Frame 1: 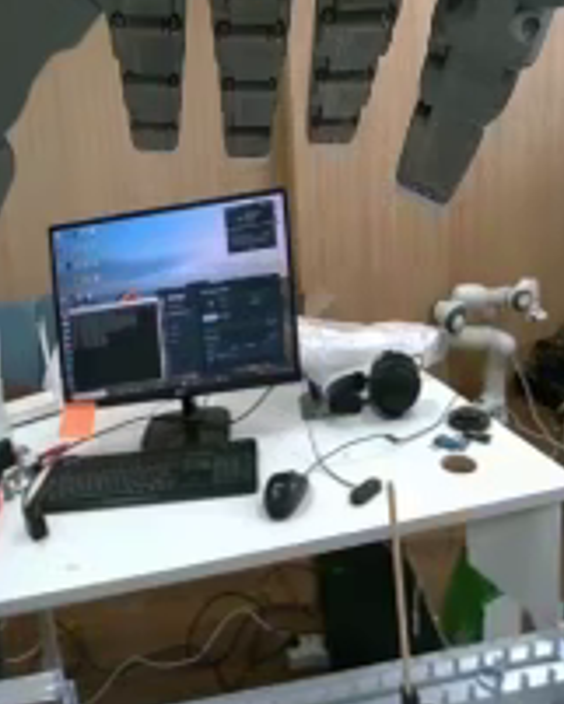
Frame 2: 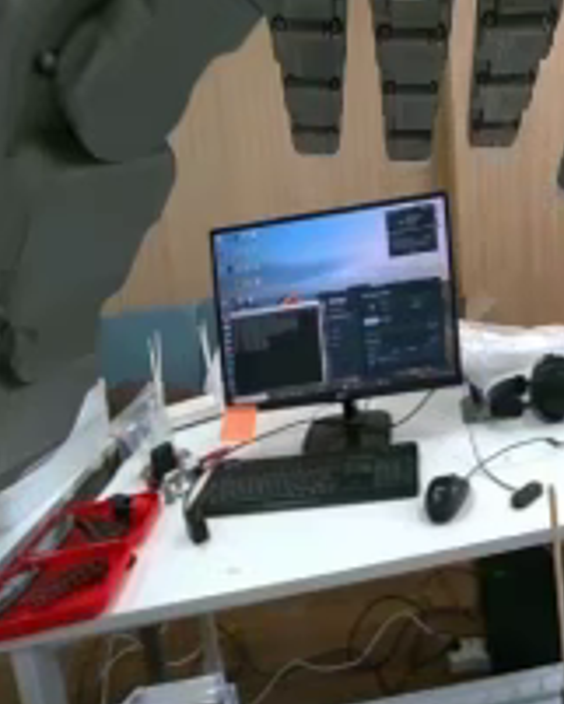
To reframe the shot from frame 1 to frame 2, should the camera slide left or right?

Left

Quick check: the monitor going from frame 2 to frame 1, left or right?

Left

